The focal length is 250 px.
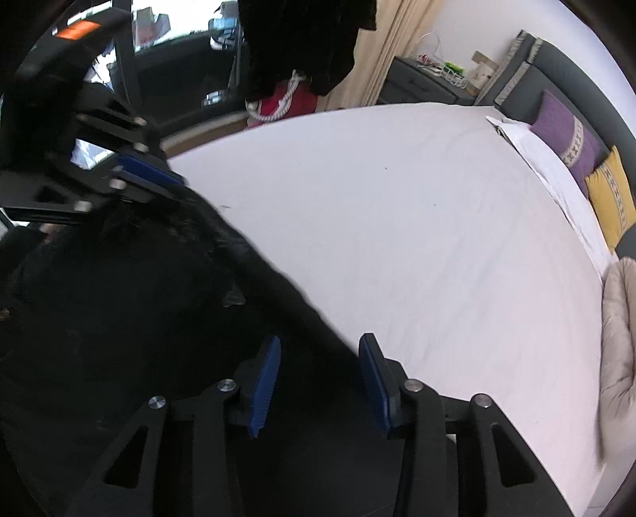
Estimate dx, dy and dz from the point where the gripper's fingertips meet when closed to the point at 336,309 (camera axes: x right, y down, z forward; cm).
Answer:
(1.3, -0.8, 7.0)

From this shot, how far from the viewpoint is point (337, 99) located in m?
0.996

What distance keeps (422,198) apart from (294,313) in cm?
22.9

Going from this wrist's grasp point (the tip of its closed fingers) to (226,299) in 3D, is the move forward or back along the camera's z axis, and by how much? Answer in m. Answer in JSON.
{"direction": "forward", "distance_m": 0.041}

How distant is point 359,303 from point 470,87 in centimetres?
177.7

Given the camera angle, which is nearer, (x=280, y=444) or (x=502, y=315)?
(x=280, y=444)

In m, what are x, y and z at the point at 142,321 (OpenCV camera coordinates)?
(-0.129, 0.035, 0.144)

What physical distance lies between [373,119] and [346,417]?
430 millimetres

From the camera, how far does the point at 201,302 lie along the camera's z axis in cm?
16.4

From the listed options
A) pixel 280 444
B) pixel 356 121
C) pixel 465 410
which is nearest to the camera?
pixel 465 410

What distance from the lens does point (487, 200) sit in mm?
350

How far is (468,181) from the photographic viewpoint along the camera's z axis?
1.168 feet

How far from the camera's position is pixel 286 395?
0.154 m

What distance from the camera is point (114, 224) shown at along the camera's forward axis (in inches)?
6.45

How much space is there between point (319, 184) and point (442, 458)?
0.258 meters

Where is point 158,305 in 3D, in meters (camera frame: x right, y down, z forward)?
(-0.118, 0.023, 0.153)

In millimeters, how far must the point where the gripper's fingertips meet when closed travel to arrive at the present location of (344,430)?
80

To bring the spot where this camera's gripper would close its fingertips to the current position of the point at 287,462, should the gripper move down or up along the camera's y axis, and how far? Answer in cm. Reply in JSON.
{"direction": "down", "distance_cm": 9.2}

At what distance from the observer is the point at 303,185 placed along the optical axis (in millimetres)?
250

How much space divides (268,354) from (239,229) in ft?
0.452

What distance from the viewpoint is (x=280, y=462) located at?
0.430 feet

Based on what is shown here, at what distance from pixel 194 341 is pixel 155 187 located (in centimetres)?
13.6

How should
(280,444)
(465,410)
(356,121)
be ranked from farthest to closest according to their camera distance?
(356,121) → (280,444) → (465,410)

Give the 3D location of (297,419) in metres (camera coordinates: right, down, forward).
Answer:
(-0.014, 0.099, 0.148)

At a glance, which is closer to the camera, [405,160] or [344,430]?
[344,430]

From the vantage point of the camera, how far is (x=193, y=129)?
1125 millimetres
